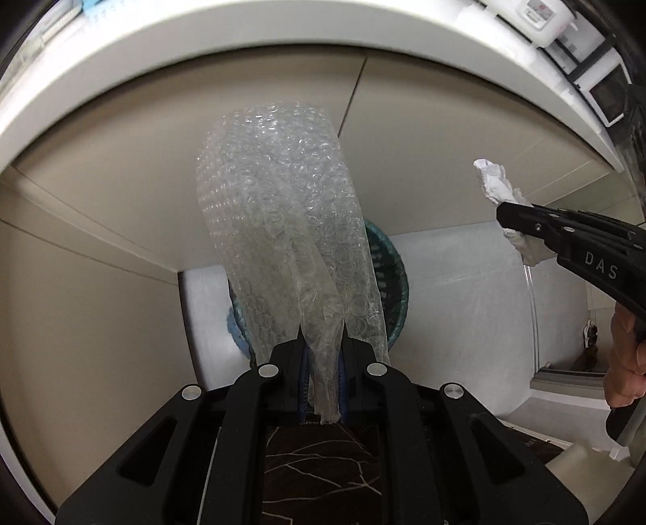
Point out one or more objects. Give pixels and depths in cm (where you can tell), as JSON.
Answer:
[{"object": "dark green mesh waste basket", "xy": [390, 278]}, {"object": "tissue", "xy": [494, 183], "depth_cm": 13.9}]

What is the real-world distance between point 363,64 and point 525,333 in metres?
1.52

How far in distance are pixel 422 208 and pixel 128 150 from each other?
0.61m

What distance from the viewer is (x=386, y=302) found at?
0.44 m

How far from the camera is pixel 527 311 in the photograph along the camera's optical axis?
3.411 ft

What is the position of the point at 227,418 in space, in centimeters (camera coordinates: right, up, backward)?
(-2.4, -4.0, -5.3)

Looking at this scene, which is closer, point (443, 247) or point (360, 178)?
point (360, 178)

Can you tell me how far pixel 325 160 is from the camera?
155 millimetres

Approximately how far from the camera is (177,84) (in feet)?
0.43

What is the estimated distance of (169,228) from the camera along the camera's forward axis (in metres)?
0.39

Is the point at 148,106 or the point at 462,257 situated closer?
the point at 148,106

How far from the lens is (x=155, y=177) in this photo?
0.775 feet

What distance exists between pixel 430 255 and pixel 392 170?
717 mm

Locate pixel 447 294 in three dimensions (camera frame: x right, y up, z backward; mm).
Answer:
(545, -122, -966)

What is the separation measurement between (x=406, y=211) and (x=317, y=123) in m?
0.47

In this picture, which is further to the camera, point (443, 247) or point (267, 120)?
point (443, 247)

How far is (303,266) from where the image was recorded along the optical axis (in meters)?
0.13

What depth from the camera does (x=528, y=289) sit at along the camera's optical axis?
106.5 cm
